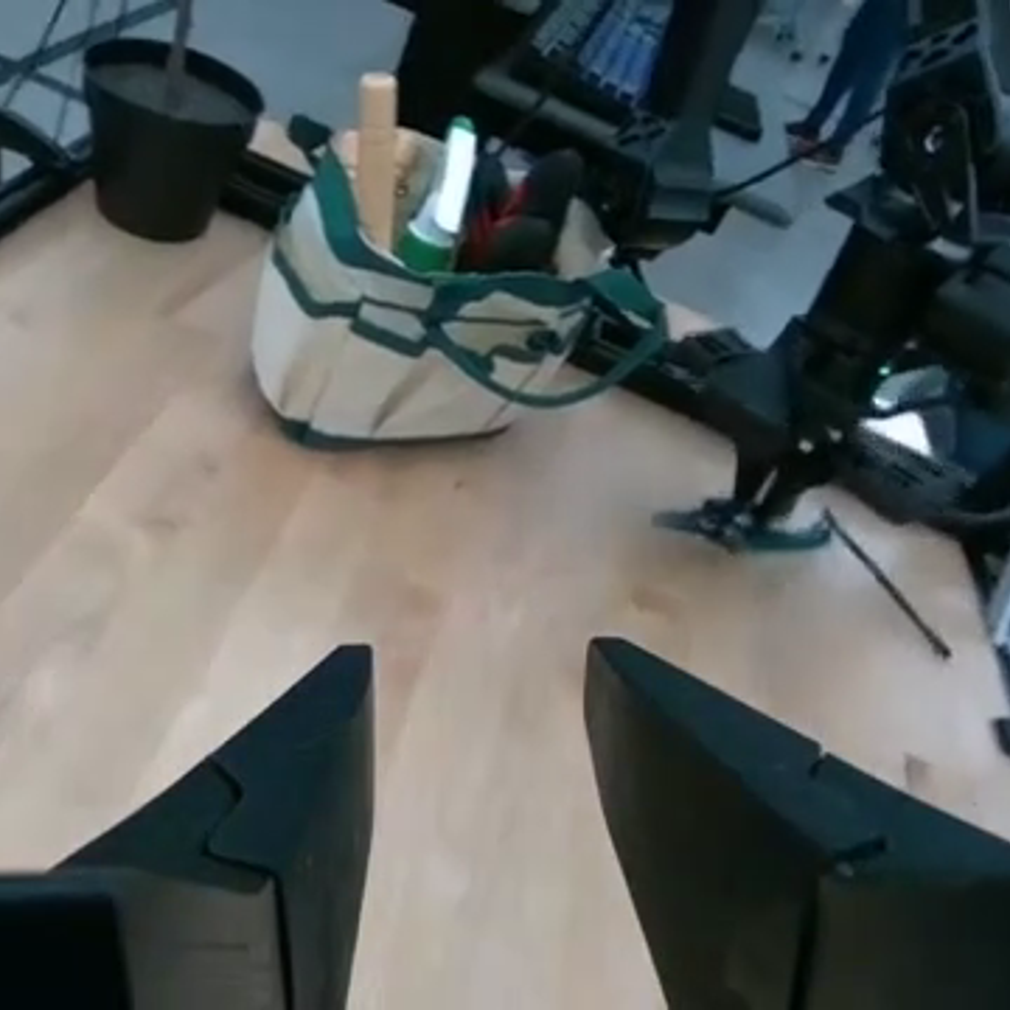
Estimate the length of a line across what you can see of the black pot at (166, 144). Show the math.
Physical size ≈ 10.0 cm
Edges: (93, 140), (248, 140)
Apparent size = 248 − 93 = 155 px
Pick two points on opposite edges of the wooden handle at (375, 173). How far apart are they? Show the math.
Physical size ≈ 7.6 cm
Edges: (373, 242), (379, 74)
Apparent size = √((379 − 373)² + (242 − 74)²) = 168 px
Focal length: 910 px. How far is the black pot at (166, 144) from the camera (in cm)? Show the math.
Depth = focal length × physical size / apparent size = 910 × 10.0 / 155 = 58.7 cm
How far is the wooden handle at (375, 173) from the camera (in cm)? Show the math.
Depth = focal length × physical size / apparent size = 910 × 7.6 / 168 = 41.2 cm
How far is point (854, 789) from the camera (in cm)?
6.8
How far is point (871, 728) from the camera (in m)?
0.524
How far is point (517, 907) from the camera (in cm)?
37.8
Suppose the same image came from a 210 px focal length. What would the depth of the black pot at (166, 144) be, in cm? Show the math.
Depth = focal length × physical size / apparent size = 210 × 10.0 / 155 = 13.5 cm
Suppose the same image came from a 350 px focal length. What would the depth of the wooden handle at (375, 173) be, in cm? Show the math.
Depth = focal length × physical size / apparent size = 350 × 7.6 / 168 = 15.8 cm
